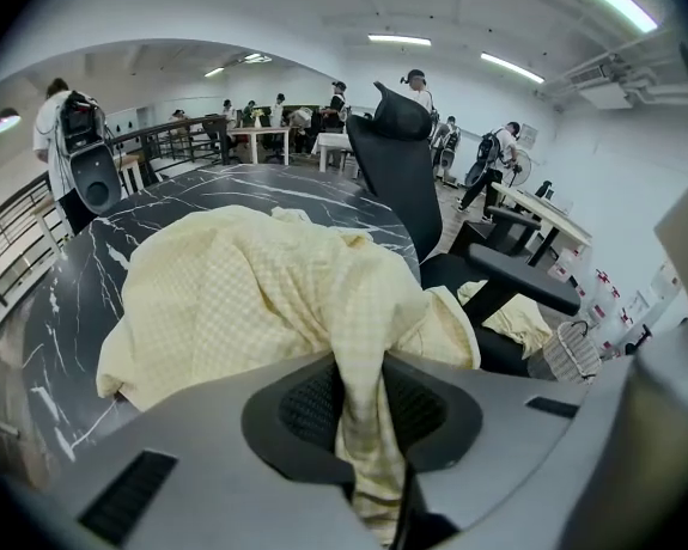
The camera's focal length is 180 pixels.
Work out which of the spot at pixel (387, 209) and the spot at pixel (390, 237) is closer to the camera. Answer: The spot at pixel (390, 237)
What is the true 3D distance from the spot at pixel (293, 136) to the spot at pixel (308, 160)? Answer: Roughly 71.0 cm
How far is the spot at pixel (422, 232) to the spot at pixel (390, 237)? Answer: Roughly 48.0 cm
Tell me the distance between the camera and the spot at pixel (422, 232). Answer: Roughly 70.9 cm
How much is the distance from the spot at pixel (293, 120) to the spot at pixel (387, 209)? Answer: Roughly 461.1 cm
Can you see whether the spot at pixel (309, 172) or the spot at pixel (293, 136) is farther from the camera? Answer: The spot at pixel (293, 136)
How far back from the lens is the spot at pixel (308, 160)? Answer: Roughly 401.0 cm
